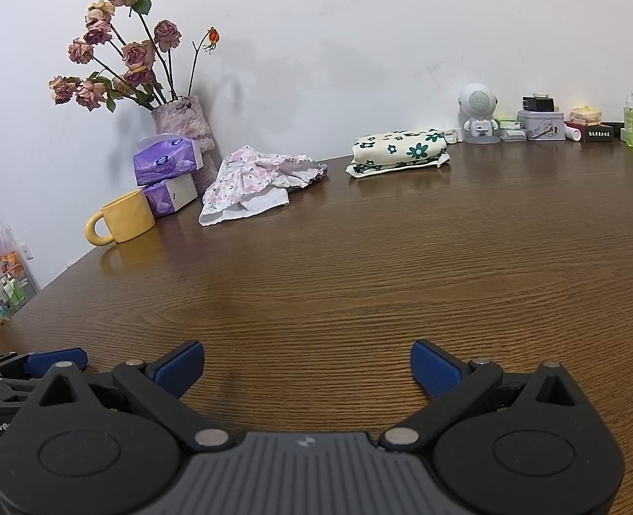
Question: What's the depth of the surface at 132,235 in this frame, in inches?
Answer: 21.7 in, roughly.

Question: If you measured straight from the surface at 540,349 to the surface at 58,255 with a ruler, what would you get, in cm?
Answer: 165.5 cm

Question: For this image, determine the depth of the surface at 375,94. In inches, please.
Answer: Around 26.5 in.

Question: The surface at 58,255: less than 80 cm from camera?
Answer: No.

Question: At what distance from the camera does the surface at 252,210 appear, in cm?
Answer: The depth is 47.0 cm.

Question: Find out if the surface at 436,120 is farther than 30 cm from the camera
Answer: Yes.

